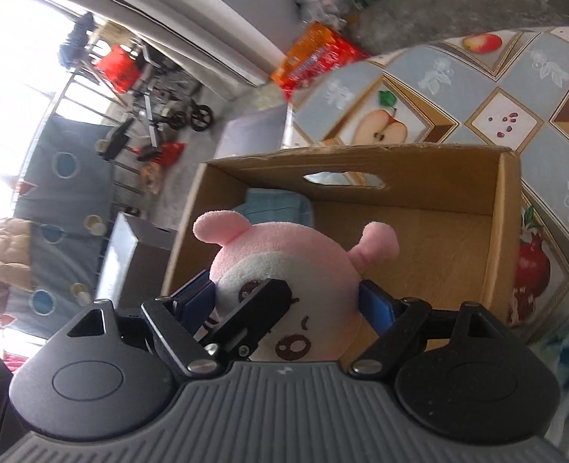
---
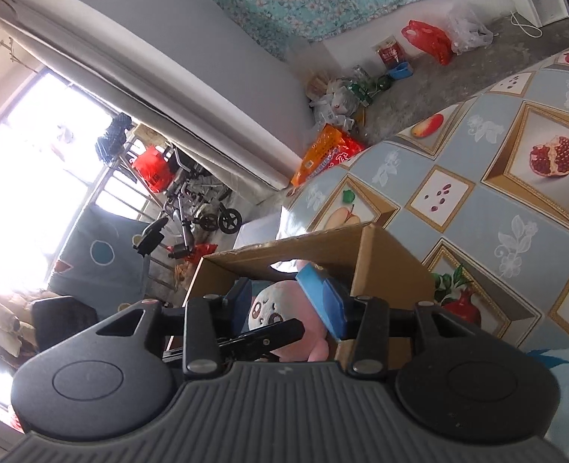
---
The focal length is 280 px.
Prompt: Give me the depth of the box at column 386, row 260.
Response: Approx. 17.4 centimeters.

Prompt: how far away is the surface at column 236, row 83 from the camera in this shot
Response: Approx. 128.5 centimeters.

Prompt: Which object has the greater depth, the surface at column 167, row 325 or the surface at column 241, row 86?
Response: The surface at column 241, row 86.

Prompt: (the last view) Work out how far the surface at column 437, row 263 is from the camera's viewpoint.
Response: Approx. 25.1 centimeters.

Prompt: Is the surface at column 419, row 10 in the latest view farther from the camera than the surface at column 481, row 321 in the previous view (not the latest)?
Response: Yes.

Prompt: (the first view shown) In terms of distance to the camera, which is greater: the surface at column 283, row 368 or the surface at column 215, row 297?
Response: The surface at column 215, row 297.

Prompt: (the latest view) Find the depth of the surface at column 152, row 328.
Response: Approx. 7.5 centimeters.

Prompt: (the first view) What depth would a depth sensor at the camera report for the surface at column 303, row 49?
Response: Approx. 123.7 centimeters.

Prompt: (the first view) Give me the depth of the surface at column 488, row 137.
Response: Approx. 23.0 centimeters.

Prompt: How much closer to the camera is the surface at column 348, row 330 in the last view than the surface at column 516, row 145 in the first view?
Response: 10.6 centimeters.

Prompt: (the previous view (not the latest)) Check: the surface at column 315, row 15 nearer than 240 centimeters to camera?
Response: Yes.

